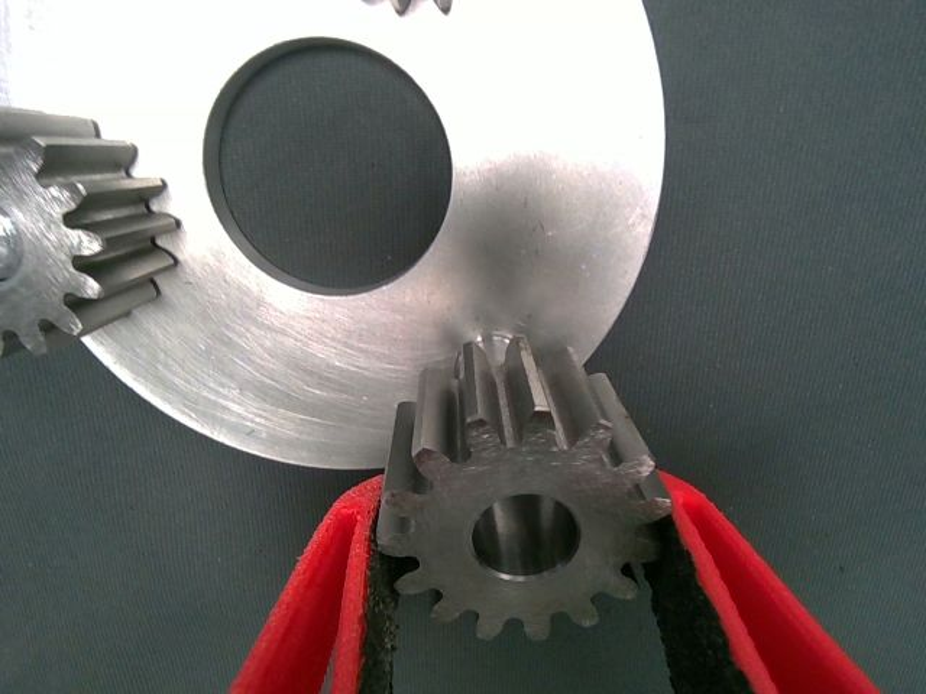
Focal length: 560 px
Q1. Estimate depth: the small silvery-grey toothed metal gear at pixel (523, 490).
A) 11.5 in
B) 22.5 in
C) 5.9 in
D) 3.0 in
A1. D

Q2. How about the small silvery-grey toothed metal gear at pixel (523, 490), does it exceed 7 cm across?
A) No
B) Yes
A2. A

